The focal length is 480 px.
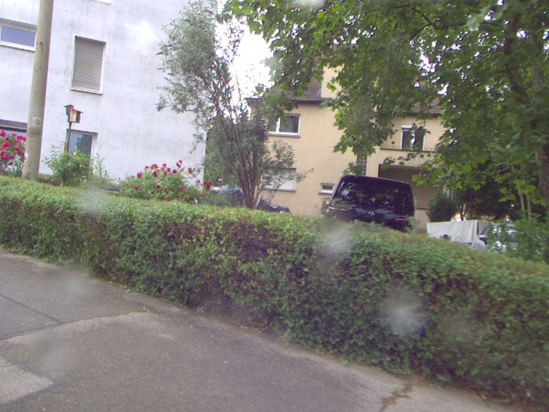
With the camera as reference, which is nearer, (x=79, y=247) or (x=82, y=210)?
(x=82, y=210)

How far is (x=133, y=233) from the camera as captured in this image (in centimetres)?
551

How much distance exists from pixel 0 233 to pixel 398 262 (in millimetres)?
6377

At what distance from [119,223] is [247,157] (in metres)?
2.25

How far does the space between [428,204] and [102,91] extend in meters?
16.8

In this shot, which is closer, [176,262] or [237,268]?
[237,268]

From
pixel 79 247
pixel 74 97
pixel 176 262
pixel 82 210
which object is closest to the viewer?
pixel 176 262

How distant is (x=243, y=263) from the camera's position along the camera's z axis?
4.69 m

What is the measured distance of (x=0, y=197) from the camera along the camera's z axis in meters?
7.19

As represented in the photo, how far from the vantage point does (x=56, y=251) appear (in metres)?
6.61

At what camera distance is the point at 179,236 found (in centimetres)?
523

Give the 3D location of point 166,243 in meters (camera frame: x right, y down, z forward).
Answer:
(-1.19, 0.39, 5.29)

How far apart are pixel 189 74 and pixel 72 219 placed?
2659 millimetres

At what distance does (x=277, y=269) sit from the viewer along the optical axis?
446cm

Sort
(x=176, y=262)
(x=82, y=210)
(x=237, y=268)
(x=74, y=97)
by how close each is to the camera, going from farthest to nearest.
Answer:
1. (x=74, y=97)
2. (x=82, y=210)
3. (x=176, y=262)
4. (x=237, y=268)

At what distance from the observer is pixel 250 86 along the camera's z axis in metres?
8.15

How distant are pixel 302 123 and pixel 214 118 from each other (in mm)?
20554

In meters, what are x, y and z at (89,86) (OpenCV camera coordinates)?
(-5.68, -3.54, 14.48)

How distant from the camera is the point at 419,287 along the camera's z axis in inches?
150

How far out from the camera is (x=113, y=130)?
47.9 ft

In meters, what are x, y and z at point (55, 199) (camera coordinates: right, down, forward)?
(-3.00, -0.09, 6.45)

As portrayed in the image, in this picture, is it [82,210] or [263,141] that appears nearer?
[82,210]

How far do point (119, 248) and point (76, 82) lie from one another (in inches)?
409
